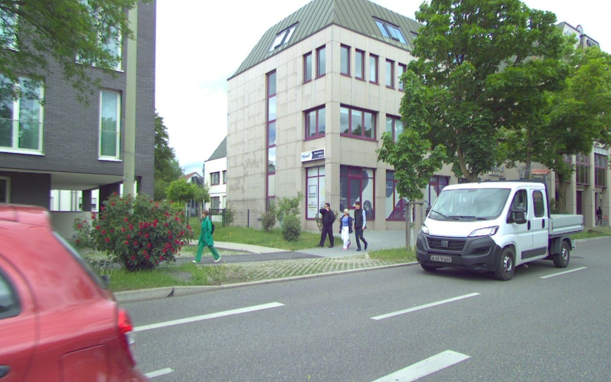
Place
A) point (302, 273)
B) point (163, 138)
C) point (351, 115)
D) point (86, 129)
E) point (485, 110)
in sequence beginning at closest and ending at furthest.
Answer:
point (302, 273) < point (86, 129) < point (485, 110) < point (351, 115) < point (163, 138)

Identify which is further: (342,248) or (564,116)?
(564,116)

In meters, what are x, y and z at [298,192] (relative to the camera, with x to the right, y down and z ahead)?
(-0.35, 0.08, 22.11)

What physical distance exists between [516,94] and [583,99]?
4.52 meters

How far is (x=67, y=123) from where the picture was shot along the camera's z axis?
15.7m

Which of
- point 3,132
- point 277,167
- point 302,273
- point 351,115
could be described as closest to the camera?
point 302,273

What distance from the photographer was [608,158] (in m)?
39.9

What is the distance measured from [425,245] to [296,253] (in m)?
5.75

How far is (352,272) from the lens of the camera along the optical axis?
1007 centimetres

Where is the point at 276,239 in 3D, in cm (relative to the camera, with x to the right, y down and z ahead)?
(-132, 210, 1959)

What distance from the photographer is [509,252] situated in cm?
962

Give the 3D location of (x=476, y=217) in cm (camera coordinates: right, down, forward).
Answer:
(382, 58, 1000)

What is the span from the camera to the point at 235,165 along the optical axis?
32.3 m

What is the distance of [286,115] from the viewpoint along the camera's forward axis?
27358 millimetres

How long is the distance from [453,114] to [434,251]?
951cm

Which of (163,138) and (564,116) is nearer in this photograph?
(564,116)

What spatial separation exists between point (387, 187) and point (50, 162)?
1827 cm

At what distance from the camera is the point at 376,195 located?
26198 millimetres

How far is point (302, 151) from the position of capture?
25.9 metres

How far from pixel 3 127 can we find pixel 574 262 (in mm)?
18532

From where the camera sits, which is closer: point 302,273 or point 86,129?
point 302,273

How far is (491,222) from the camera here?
9.67 metres

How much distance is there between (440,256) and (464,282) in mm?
1098
